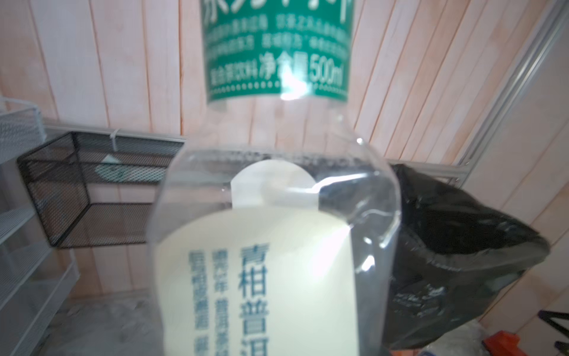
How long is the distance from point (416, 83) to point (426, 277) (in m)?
0.511

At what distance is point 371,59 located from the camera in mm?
474

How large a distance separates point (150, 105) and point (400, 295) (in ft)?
1.627

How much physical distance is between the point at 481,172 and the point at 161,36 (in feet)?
3.207

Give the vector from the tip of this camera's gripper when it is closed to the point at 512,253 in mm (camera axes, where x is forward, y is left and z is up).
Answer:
(168, -309, -34)

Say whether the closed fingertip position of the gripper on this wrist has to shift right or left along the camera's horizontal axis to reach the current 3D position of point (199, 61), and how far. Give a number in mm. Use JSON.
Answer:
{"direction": "left", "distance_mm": 147}

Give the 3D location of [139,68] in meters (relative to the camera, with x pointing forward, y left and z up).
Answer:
(0.343, 0.240, 0.186)

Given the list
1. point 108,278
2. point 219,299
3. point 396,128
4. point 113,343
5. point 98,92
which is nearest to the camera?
point 219,299

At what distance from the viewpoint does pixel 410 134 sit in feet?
1.993

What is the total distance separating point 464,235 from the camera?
0.401 meters

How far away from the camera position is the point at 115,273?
19.27 inches

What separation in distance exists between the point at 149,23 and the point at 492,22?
0.798m

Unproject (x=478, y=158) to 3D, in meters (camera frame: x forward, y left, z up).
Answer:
(0.682, -0.684, 0.083)

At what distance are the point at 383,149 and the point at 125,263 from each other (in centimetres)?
75.4

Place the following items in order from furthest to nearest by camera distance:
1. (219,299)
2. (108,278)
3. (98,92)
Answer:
1. (108,278)
2. (98,92)
3. (219,299)

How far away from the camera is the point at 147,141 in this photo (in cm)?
35.7

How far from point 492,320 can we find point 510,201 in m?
0.368

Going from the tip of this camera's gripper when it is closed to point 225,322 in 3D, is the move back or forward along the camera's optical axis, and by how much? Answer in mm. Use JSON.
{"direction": "back", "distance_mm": 40}

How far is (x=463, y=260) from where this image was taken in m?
0.229

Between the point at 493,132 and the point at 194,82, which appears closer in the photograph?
the point at 194,82

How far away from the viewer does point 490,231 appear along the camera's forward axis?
1.201 ft

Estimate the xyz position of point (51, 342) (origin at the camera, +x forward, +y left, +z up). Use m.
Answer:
(0.398, 0.458, -0.296)

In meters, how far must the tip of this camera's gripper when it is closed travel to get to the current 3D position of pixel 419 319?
0.283

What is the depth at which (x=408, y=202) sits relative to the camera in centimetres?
49.7

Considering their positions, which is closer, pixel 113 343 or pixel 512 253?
pixel 512 253

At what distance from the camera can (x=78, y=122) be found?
34.5 centimetres

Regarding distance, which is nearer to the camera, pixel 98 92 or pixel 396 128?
pixel 98 92
